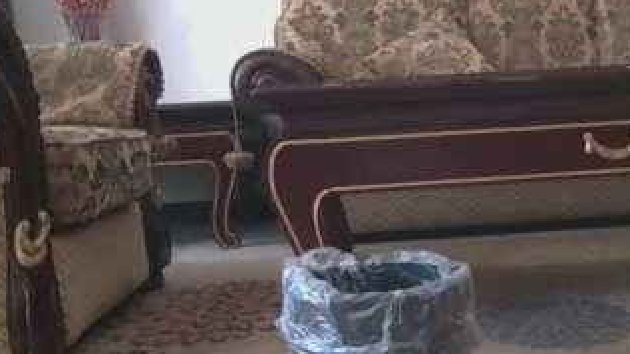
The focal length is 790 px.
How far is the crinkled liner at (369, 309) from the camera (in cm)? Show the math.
Physical size ≈ 22.0 cm
Opposite edges: (283, 308), (474, 312)
Size in pixels = sqrt((474 - 283)^2 + (312 - 308)^2) = 191 px
Distance from the camera = focal length * physical size / size in pixels = 790 * 22.0 / 191 = 91.0 cm
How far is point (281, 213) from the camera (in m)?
1.486
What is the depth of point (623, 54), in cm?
312.5
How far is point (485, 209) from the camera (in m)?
2.712
